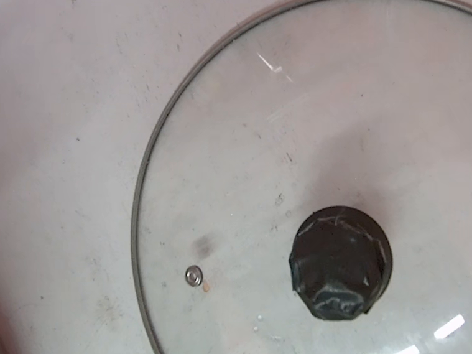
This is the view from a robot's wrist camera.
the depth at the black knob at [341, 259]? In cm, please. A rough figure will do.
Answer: 16 centimeters
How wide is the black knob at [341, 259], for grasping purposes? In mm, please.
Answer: 41 millimeters
